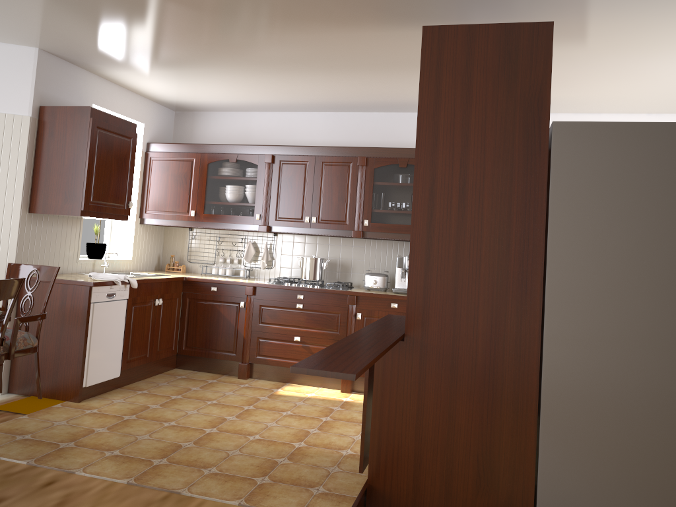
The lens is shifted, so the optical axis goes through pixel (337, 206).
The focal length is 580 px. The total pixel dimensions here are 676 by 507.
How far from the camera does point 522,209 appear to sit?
248cm

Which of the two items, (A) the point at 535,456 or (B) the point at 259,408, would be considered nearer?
(A) the point at 535,456

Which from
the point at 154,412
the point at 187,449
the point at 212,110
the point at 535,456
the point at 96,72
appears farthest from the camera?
the point at 212,110

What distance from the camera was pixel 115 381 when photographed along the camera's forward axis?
432 centimetres

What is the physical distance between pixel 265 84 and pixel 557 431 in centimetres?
341

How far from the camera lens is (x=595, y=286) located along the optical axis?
7.82 feet

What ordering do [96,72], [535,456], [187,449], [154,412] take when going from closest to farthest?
[535,456] < [187,449] < [154,412] < [96,72]

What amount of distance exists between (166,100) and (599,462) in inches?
183

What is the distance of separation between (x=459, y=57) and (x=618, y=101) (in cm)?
258

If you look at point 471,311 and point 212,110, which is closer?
point 471,311

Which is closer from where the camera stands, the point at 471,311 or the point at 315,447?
the point at 471,311

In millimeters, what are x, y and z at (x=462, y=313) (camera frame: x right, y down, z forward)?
(535, 457, 2508)

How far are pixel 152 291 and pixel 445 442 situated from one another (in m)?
2.99

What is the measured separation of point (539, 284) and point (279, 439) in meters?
1.89

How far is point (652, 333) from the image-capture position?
2317 millimetres

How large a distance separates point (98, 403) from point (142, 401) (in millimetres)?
284

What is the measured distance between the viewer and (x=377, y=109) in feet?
17.6

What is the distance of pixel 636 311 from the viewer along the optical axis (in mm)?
2339

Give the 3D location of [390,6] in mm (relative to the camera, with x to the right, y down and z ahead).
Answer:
(277, -1059, 3082)

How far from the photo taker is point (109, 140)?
4.31 meters

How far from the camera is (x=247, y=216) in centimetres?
521

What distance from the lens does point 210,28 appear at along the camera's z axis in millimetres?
3574

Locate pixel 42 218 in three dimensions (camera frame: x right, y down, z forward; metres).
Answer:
(-2.18, 0.09, 4.31)
